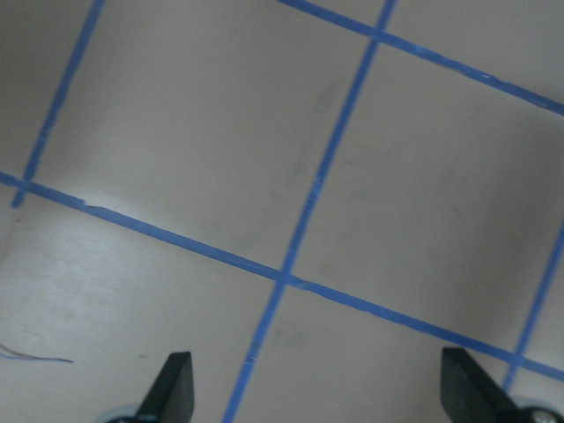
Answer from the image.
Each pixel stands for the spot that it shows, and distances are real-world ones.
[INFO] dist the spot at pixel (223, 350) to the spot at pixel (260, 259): 0.090 meters
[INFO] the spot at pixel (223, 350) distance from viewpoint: 0.374 meters
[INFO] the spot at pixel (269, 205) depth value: 0.374 meters
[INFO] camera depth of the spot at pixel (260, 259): 0.374 meters
